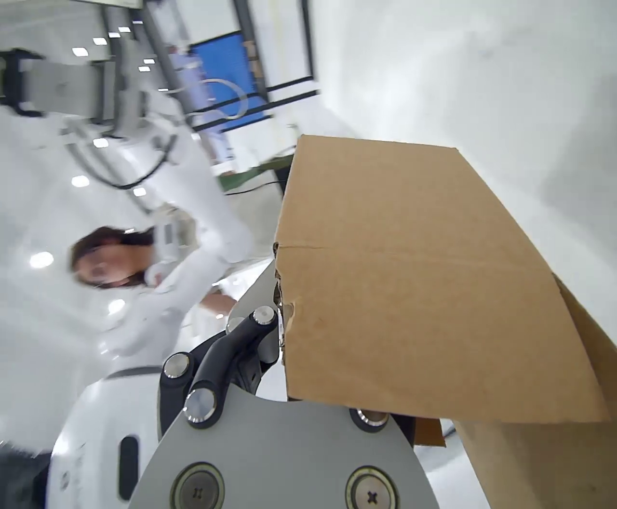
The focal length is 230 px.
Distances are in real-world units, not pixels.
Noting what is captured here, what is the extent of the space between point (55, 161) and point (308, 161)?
4754 mm

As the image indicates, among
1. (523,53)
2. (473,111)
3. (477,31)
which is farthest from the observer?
(473,111)

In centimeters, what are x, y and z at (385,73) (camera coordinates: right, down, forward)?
(11.4, -21.9, 27.3)

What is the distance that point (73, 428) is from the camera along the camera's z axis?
0.28 meters

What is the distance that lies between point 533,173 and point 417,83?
15.0 centimetres

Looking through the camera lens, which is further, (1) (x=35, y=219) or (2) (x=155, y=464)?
(1) (x=35, y=219)

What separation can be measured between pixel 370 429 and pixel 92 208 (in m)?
4.74

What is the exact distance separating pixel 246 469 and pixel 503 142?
9.90 inches

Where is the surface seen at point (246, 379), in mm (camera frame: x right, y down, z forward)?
(-17, 45, 80)

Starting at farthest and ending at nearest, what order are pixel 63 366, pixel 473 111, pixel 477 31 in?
pixel 63 366
pixel 473 111
pixel 477 31

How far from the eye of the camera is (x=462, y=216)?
0.07m

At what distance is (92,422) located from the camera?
11.03 inches

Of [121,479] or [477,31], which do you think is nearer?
[477,31]

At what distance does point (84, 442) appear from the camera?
0.858ft

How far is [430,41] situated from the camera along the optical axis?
7.65 inches

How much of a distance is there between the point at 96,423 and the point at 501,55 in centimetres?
55.7

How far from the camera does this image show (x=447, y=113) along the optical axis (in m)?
0.21

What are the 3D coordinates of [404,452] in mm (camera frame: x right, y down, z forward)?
(24, 44, 47)

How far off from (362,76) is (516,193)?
0.27m

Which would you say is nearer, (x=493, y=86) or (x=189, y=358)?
(x=189, y=358)

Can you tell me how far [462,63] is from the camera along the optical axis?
17.6cm

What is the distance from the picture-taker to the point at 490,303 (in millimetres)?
51

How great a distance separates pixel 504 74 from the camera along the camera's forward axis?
148mm
